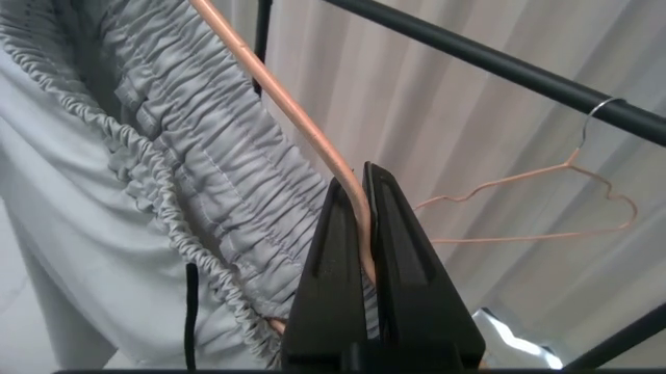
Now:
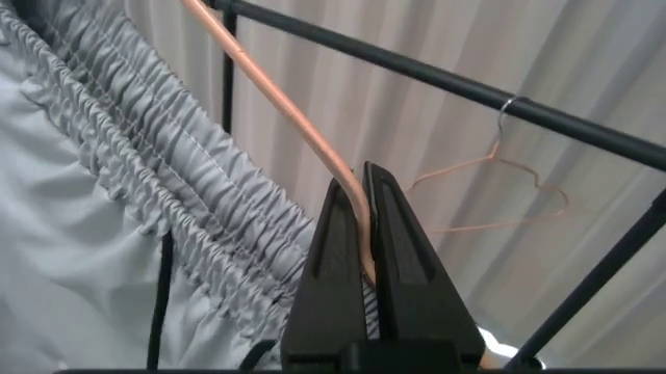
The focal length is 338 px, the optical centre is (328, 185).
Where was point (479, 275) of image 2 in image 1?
[502, 269]
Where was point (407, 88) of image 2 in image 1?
[446, 67]
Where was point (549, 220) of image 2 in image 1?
[588, 220]
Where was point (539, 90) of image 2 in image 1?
[599, 76]
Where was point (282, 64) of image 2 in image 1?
[310, 32]
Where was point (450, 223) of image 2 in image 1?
[477, 214]
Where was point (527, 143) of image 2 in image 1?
[575, 136]
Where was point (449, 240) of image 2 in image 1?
[474, 231]
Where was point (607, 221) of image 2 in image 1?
[655, 227]
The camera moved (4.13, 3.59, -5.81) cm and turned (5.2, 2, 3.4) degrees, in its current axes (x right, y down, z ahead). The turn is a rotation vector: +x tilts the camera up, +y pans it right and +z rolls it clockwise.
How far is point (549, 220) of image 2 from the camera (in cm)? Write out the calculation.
Match in image 1: (588, 220)
Lens distortion: too large to triangulate
Depth by eye ≈ 103.3 cm
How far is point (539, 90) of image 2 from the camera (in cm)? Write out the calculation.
Match in image 1: (599, 76)
Lens distortion: too large to triangulate
Depth by eye ≈ 91.3 cm
